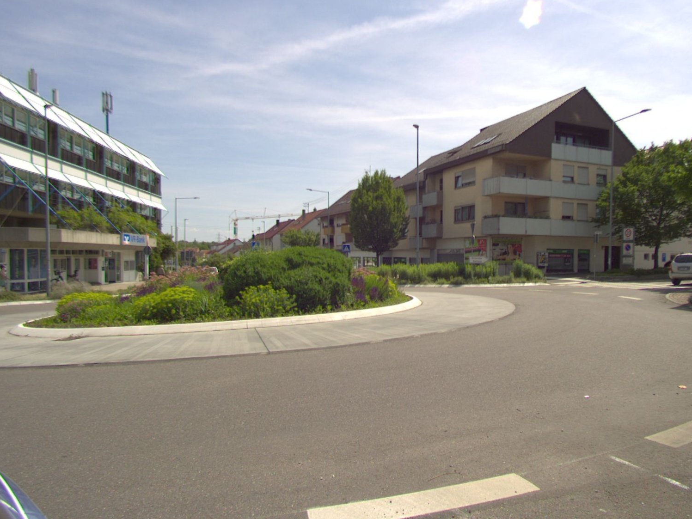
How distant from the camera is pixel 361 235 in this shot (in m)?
40.7

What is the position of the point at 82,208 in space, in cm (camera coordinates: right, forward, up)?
(-2199, 4037, 415)

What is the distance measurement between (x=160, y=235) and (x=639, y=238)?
4513cm

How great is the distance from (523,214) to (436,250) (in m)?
9.30

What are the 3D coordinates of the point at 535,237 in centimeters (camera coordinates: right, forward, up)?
(1473, 3480, 163)

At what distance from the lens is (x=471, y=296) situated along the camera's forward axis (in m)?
18.6

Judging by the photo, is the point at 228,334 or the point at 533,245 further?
the point at 533,245

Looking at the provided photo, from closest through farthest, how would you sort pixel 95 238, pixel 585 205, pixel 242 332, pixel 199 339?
1. pixel 199 339
2. pixel 242 332
3. pixel 95 238
4. pixel 585 205

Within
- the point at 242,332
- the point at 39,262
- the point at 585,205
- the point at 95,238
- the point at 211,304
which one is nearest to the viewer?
the point at 242,332

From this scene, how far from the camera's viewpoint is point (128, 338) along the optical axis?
32.3 ft

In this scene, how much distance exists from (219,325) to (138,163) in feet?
150

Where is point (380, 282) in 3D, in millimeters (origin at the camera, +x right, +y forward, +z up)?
(1075, 14194, -674)

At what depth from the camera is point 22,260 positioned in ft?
93.9

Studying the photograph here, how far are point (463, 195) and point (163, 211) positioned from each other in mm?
37213

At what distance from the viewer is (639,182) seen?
3358cm

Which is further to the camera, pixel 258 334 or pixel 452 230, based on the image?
pixel 452 230

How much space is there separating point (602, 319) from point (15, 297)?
27.2m

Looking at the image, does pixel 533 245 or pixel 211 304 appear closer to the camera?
pixel 211 304

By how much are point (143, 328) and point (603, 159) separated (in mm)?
36003

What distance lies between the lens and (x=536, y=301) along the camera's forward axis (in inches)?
621

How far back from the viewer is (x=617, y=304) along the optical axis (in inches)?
564

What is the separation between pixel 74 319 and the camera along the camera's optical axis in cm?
1273

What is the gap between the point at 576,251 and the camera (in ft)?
119
